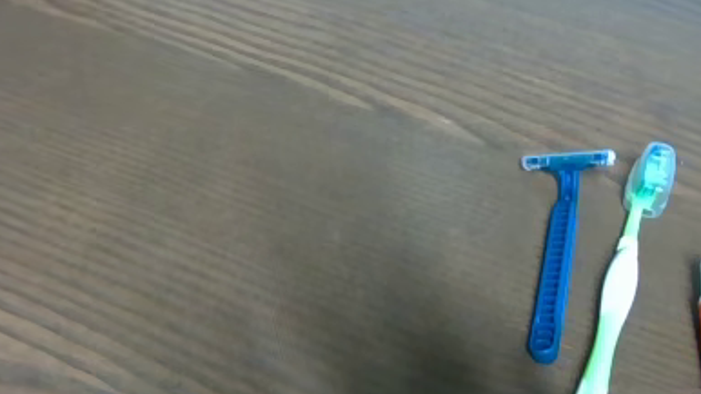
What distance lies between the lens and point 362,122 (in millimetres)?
310

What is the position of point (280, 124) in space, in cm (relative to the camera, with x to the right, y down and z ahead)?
(-3.5, -3.6, 30.4)

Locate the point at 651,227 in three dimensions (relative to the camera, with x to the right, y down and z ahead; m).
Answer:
(0.147, 0.015, 0.279)

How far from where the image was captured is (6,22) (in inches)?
13.35

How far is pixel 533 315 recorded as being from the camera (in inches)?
9.53

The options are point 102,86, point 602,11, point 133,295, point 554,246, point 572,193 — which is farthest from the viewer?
point 602,11

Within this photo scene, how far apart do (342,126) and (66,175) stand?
0.427ft

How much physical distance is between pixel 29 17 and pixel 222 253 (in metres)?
0.199

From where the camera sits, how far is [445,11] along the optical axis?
1.263ft

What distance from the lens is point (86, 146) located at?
284mm

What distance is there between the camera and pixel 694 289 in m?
0.257

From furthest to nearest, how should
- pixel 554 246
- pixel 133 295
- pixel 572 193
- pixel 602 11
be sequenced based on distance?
pixel 602 11
pixel 572 193
pixel 554 246
pixel 133 295

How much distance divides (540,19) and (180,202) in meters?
0.266

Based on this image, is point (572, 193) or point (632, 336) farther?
point (572, 193)

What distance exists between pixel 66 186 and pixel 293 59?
13.8 centimetres

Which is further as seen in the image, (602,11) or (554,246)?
(602,11)

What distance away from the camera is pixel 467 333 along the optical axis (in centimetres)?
23.4

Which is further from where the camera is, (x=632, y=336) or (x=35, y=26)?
(x=35, y=26)

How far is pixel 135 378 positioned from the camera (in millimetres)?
213

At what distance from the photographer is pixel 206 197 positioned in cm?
27.0

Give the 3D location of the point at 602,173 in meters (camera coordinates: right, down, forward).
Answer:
(0.131, -0.012, 0.300)

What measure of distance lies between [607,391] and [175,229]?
0.620 feet

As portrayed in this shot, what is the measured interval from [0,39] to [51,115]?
7.1 cm
